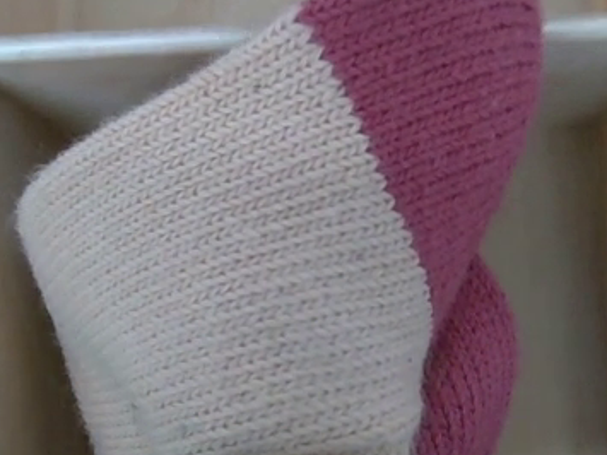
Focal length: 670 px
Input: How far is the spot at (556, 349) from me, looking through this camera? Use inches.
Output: ~5.2 in
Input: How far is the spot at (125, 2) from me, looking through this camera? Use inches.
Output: ~5.7 in
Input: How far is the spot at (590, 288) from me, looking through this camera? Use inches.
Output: ~5.3 in
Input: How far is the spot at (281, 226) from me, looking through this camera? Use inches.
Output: ~3.1 in
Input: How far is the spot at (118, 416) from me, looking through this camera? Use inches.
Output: ~3.4 in
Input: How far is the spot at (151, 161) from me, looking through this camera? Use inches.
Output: ~3.2 in
